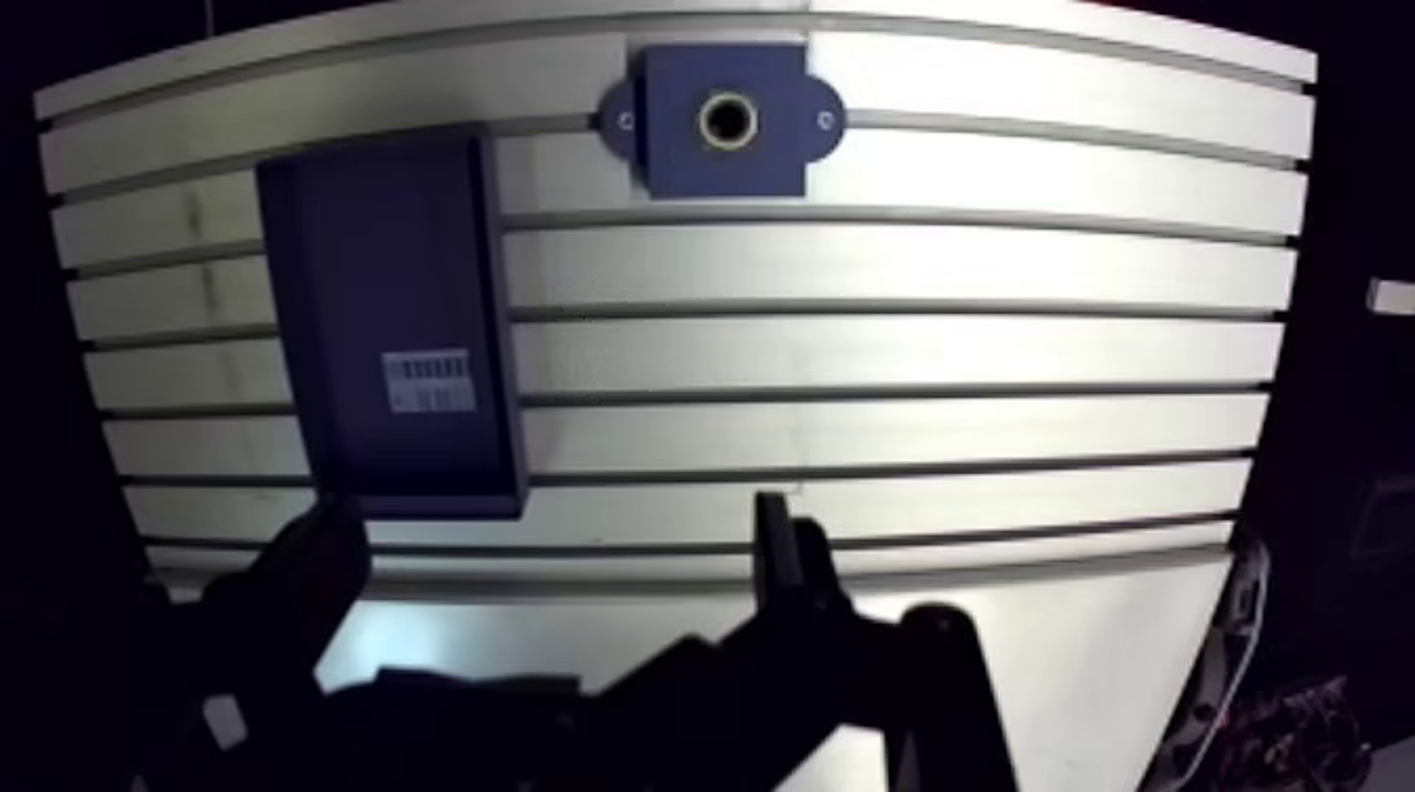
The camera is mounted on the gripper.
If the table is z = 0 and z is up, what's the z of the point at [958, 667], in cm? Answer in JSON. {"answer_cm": 32.6}
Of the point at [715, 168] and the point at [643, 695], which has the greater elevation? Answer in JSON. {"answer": "point at [643, 695]"}
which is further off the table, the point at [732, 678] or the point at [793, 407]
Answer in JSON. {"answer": "point at [732, 678]"}
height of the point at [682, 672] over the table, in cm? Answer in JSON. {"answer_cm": 33.0}
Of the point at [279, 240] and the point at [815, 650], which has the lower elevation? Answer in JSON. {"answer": "point at [279, 240]"}
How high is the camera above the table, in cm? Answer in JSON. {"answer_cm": 40.8}
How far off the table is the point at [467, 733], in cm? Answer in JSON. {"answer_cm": 33.9}
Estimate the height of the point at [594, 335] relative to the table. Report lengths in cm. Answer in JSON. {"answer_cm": 0.0}
